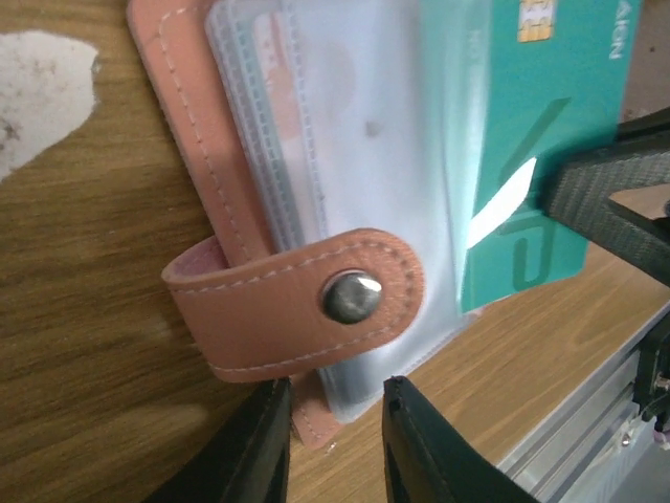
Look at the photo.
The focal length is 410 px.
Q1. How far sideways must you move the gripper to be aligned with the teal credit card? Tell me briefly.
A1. It's 2.1 in right.

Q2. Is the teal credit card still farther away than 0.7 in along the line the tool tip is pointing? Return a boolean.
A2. True

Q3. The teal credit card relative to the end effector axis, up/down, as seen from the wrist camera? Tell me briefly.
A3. Jog 2.9 in up.

